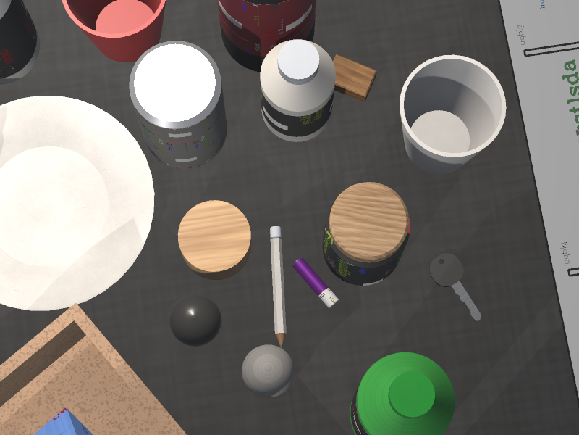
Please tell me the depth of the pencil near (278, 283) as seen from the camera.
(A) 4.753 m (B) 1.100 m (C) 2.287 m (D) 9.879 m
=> (B) 1.100 m
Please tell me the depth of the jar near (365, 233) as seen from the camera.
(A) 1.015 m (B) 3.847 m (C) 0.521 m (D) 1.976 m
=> (A) 1.015 m
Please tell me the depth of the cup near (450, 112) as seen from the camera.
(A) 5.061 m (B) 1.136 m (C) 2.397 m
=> (B) 1.136 m
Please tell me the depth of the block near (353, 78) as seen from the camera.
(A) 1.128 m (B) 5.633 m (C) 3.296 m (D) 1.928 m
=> (A) 1.128 m
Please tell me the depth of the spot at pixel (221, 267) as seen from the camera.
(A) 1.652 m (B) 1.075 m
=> (B) 1.075 m
